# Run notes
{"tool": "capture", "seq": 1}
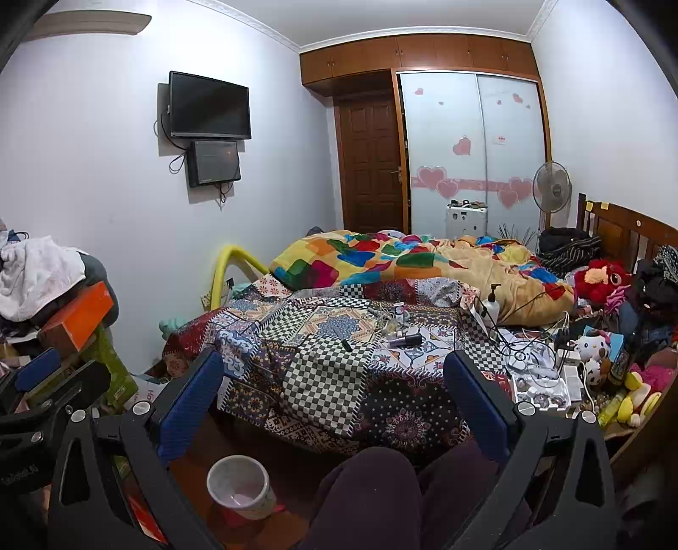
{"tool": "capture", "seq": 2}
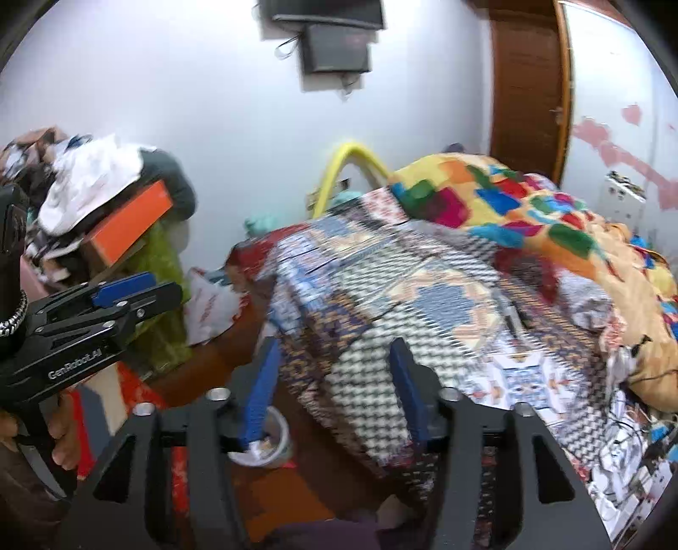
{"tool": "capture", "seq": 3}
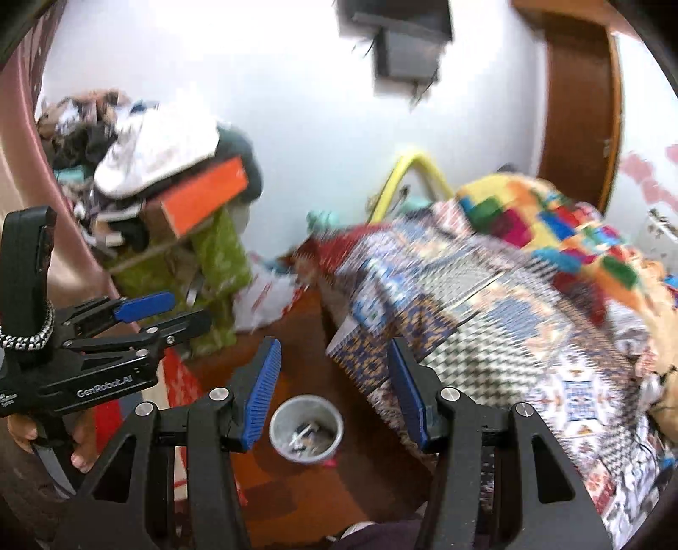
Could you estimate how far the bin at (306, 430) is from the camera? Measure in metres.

About 0.706 meters from the camera.

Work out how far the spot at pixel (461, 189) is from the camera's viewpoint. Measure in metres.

Its depth is about 0.877 meters.

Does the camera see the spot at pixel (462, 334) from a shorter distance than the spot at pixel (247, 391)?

No.

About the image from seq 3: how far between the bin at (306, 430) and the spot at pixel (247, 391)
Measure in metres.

Best guess: 0.753 meters.

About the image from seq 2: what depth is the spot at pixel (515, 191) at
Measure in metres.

Roughly 0.771 meters.

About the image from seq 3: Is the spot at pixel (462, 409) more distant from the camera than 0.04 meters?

Yes.

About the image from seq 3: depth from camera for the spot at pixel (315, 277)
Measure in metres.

Depth: 0.787 meters.

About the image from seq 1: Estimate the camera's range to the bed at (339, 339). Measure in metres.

Its depth is about 0.689 meters.

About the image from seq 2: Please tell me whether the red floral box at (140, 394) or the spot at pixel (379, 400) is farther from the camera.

It's the red floral box at (140, 394).

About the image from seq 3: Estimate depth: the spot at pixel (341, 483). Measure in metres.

The camera is 0.588 meters from the spot at pixel (341, 483).

